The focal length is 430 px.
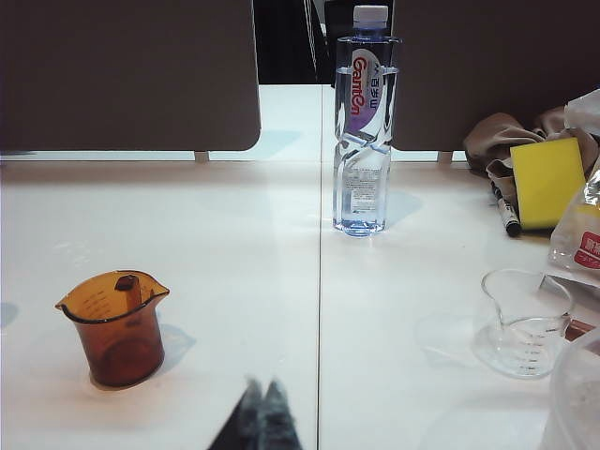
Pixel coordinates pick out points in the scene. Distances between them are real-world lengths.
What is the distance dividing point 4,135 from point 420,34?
2.193ft

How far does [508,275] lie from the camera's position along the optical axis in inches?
16.13

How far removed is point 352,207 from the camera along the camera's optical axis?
0.47 meters

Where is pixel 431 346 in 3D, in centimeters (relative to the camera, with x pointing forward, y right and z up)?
(32.7, 9.7, -9.4)

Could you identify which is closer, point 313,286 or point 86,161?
point 313,286

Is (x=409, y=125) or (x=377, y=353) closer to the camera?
(x=377, y=353)

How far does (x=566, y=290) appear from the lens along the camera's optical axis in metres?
0.38

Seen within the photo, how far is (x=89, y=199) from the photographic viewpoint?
58.6cm

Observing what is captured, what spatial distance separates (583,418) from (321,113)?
2.934 ft

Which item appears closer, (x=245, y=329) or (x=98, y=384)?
(x=98, y=384)

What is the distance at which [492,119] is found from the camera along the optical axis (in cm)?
62.0

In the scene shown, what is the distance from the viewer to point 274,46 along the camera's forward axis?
2589 millimetres

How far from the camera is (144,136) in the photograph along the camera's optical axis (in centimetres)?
68.8

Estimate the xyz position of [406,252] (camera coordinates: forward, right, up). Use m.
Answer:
(0.451, 0.107, -0.031)

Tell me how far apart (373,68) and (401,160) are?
0.33m

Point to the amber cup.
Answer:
(116, 327)

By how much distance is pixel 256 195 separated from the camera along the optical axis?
58.8cm

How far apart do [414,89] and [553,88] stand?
19.6 centimetres
